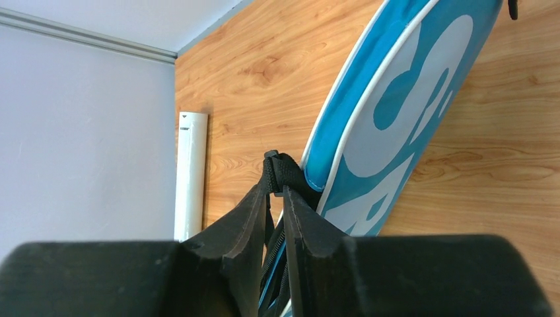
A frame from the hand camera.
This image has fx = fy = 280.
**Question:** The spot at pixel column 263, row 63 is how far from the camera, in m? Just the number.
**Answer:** 0.535

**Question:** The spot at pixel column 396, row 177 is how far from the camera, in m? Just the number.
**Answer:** 0.217

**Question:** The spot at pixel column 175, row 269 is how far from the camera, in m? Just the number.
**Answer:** 0.036

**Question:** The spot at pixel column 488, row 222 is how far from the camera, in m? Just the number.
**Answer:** 0.273

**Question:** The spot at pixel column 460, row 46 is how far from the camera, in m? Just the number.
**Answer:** 0.182

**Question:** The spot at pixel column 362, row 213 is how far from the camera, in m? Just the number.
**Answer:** 0.199

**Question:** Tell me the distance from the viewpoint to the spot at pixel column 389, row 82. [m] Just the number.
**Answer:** 0.139

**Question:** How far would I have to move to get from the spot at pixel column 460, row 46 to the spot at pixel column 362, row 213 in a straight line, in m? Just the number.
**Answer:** 0.127

